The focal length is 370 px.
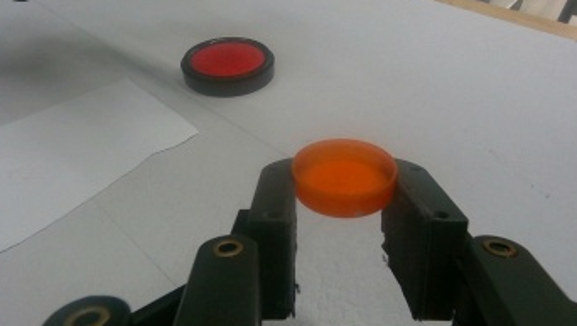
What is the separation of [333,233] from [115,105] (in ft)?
0.583

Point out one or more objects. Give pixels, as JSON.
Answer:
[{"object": "shallow orange plastic cap", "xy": [343, 176]}]

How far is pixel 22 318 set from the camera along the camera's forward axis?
0.491 ft

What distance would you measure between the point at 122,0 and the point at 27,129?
217 mm

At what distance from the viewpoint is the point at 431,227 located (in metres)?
0.070

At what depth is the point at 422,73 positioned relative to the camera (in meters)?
0.283

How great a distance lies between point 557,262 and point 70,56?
14.18 inches

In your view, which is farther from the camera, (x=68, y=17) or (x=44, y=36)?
(x=68, y=17)

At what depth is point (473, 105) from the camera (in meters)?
0.251

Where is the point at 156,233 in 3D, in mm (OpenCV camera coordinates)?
(-63, 34, 178)

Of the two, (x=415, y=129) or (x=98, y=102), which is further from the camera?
(x=98, y=102)

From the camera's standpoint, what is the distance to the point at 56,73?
0.289 m

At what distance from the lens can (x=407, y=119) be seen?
241mm

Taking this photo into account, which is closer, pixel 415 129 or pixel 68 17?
pixel 415 129

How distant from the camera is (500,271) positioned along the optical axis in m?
0.060

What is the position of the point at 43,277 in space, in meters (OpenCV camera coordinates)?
(-0.106, 0.050, 0.163)

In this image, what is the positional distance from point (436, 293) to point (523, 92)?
251 millimetres

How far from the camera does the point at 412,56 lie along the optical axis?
0.998ft
